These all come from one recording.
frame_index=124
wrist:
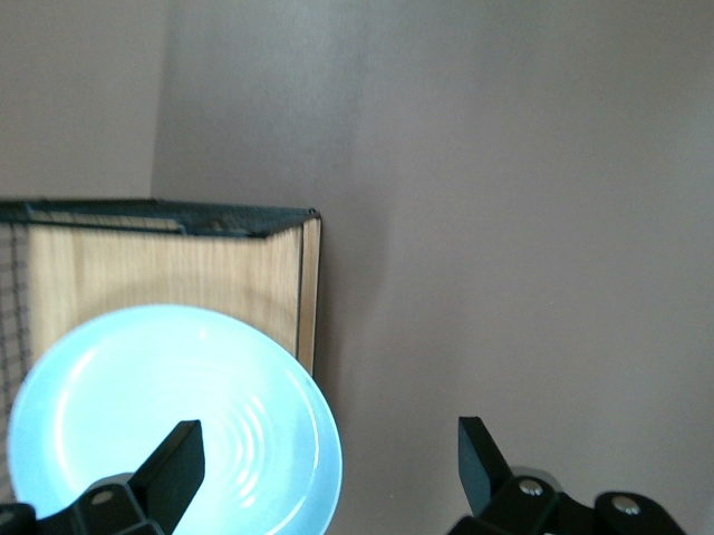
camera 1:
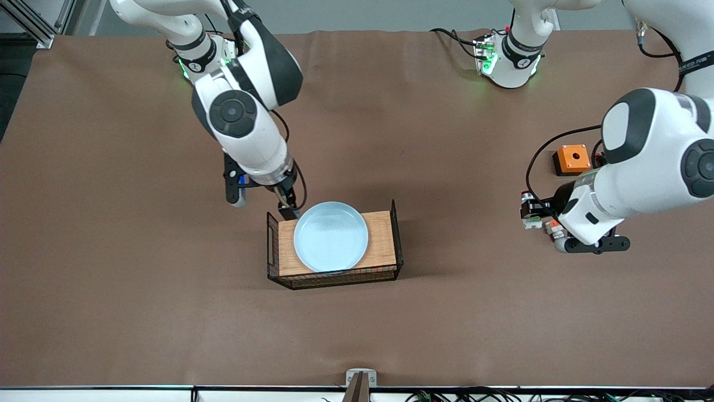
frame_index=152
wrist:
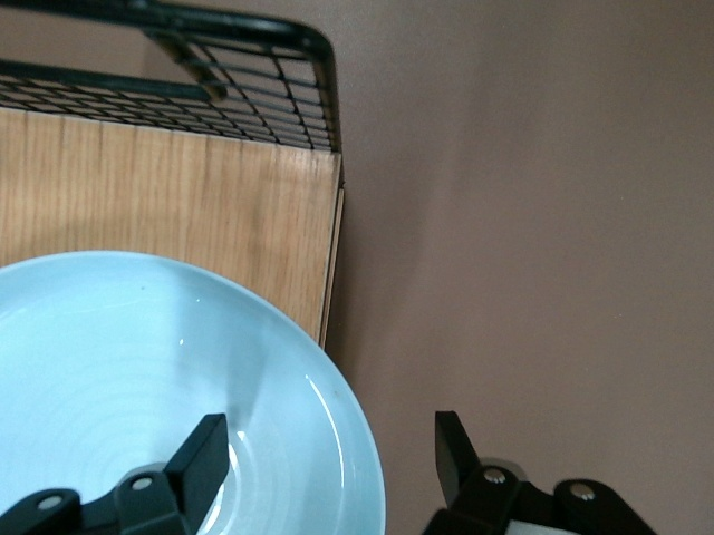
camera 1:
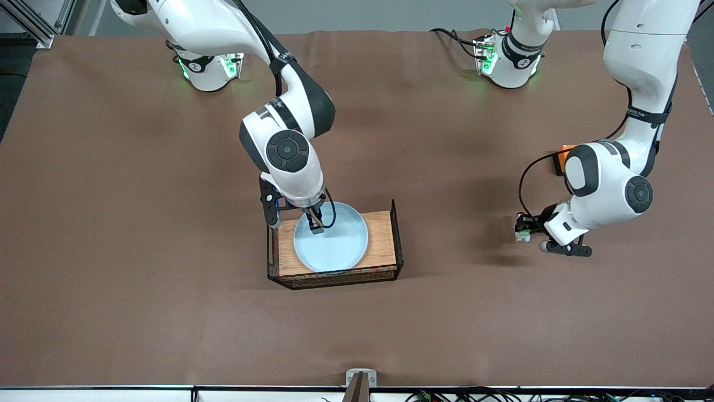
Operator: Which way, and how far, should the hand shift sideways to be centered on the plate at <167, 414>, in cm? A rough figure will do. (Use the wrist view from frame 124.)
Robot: 10 cm left
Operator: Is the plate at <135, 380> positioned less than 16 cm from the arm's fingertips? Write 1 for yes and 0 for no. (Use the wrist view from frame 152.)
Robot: 1
